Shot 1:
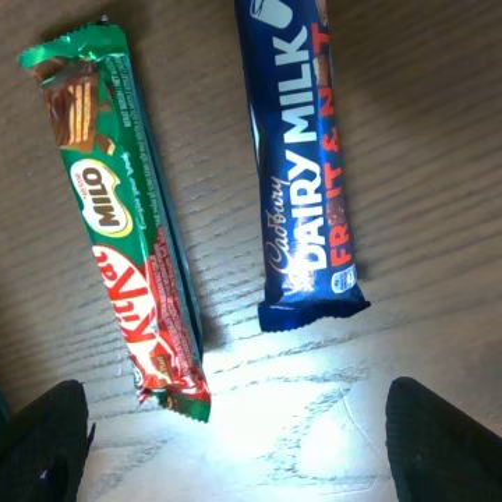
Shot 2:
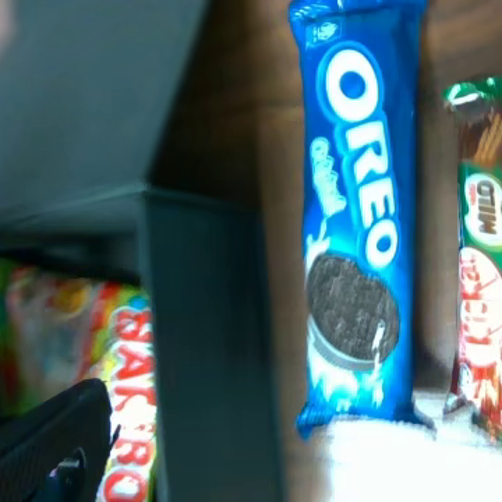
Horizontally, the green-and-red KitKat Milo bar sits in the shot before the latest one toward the left.
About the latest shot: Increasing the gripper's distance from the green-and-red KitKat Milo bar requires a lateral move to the left.
